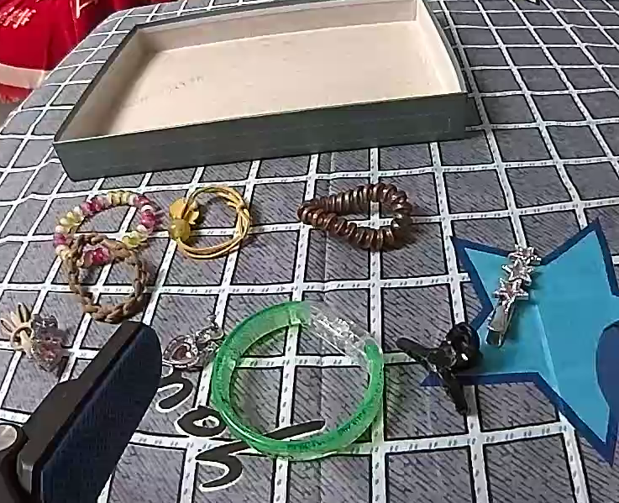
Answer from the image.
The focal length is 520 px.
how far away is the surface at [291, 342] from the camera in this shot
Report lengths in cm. 24.2
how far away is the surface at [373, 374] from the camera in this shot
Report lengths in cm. 21.0
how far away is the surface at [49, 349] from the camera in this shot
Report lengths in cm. 25.1
